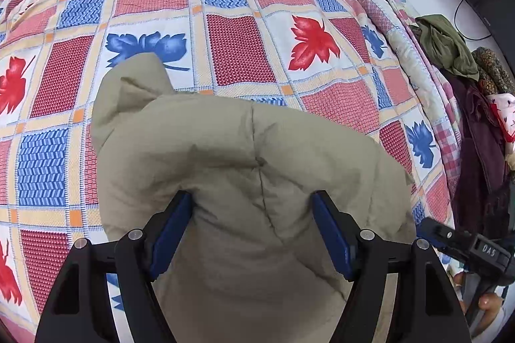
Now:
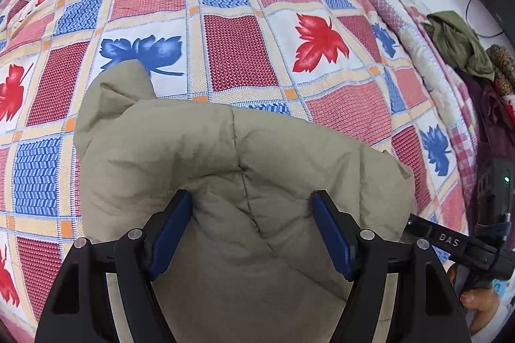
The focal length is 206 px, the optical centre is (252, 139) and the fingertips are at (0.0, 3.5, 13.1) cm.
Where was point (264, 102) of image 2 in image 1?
[264, 96]
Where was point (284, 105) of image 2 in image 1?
[282, 100]
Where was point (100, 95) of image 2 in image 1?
[119, 90]
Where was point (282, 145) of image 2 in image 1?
[298, 140]
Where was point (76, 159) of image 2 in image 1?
[86, 149]
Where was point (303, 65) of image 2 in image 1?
[298, 64]
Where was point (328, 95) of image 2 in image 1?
[320, 92]
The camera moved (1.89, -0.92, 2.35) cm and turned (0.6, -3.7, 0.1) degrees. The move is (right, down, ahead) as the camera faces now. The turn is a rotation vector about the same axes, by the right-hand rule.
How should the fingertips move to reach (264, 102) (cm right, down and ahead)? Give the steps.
Same point in image 1: (264, 96)
Lens distortion: too large to triangulate
Depth by eye ≈ 25.4 cm
Right of the camera ≈ 1.4 cm
Down from the camera ≈ -4.7 cm
From the fingertips = (right, down, depth) − fingertips = (1.4, -4.7, 25.4) − (0.0, 3.5, 13.1) = (1.4, -8.2, 12.3) cm
If I closed now, would that point be between the fingertips? no
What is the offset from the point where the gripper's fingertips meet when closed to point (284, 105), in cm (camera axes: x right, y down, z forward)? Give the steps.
Same point in image 1: (282, 100)
Lens distortion: too large to triangulate
Depth by eye ≈ 26.1 cm
Right of the camera = (x − centre x) × depth ÷ focal length = (284 − 252) × 26.1 ÷ 206 = 4.1 cm
Down from the camera = (y − centre y) × depth ÷ focal length = (105 − 139) × 26.1 ÷ 206 = -4.3 cm
From the fingertips = (right, down, depth) − fingertips = (4.1, -4.3, 26.1) − (0.0, 3.5, 13.1) = (4.1, -7.8, 13.0) cm
If I closed now, would that point be between the fingertips? no
